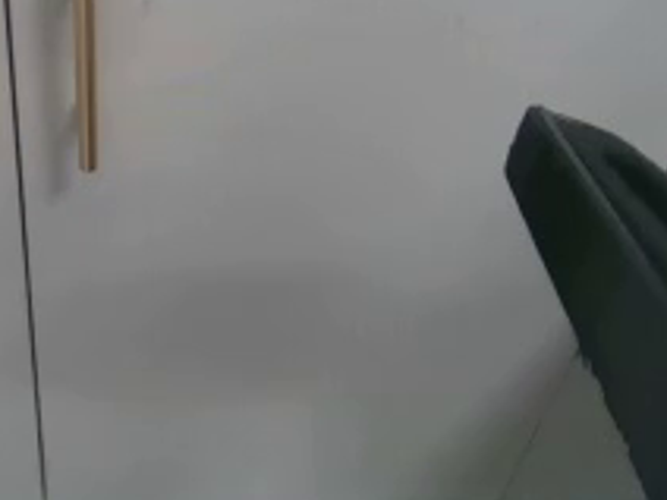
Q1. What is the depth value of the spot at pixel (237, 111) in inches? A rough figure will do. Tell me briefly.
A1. Depth: 23 in.

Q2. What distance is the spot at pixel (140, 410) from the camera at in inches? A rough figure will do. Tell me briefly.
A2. 30 in or so.

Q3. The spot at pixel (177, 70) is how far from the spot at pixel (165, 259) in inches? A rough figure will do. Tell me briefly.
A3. They're about 6 in apart.

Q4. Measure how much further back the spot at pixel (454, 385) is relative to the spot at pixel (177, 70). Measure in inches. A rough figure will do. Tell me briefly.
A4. Something like 11 in.

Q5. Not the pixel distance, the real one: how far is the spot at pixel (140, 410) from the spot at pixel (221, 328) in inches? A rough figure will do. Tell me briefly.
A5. It comes to 4 in.

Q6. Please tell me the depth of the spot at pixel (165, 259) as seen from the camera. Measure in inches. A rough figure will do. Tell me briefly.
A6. Looks like 26 in.

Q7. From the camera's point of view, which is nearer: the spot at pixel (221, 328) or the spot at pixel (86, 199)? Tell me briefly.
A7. The spot at pixel (86, 199) is closer to the camera.

